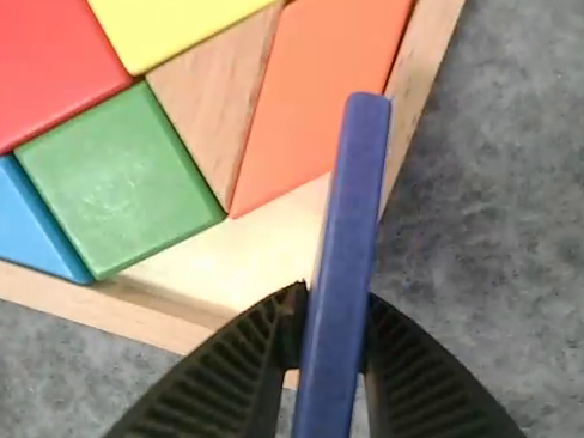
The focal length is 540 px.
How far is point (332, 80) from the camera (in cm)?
12.0
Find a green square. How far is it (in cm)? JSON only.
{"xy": [119, 180], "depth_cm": 12.8}
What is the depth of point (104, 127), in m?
0.124
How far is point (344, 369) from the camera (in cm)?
10.2
